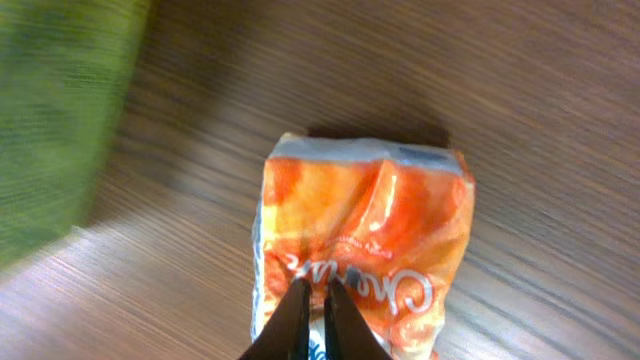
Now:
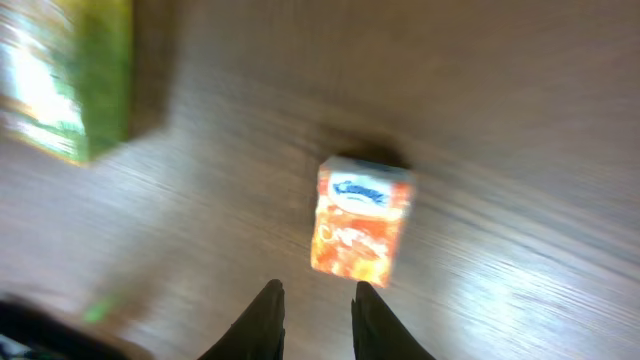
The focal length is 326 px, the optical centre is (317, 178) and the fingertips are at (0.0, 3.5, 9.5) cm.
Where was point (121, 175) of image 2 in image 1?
[52, 275]
